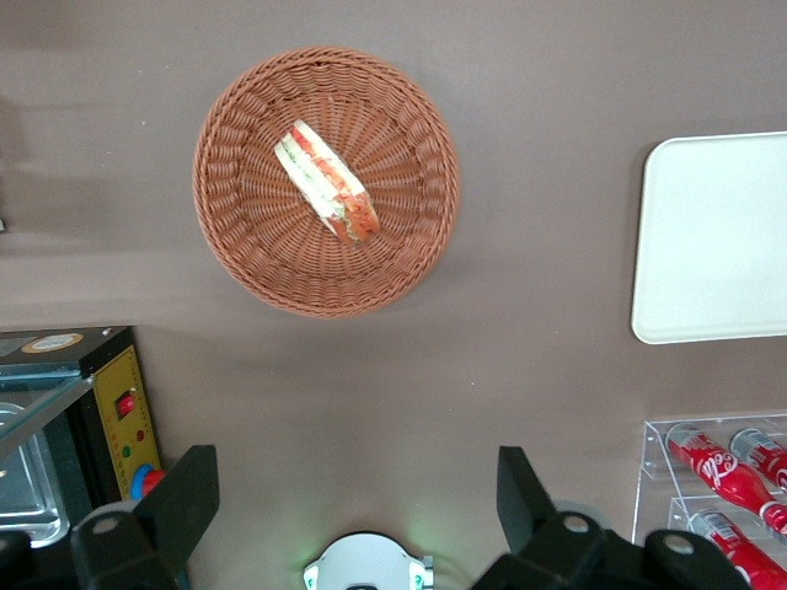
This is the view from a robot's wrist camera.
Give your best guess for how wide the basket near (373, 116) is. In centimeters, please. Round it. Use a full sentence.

The estimated width of the basket near (373, 116) is 29 cm.

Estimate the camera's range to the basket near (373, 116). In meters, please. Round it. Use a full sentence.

In this image, the depth of the basket near (373, 116) is roughly 0.55 m.

